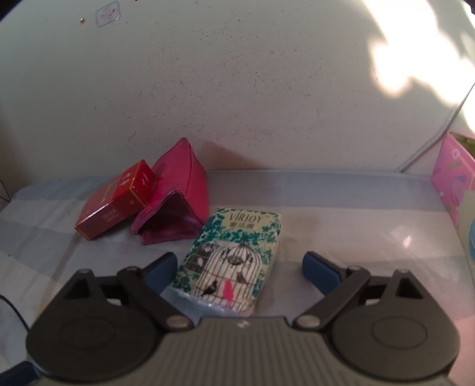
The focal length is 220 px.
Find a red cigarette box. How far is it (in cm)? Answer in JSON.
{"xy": [116, 199], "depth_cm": 16.6}
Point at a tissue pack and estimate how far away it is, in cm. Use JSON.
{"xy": [234, 252], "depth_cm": 13.6}
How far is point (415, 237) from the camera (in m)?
0.15
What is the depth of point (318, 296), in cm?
13.0
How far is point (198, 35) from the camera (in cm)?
15.8
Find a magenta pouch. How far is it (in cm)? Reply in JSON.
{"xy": [178, 196], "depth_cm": 15.8}
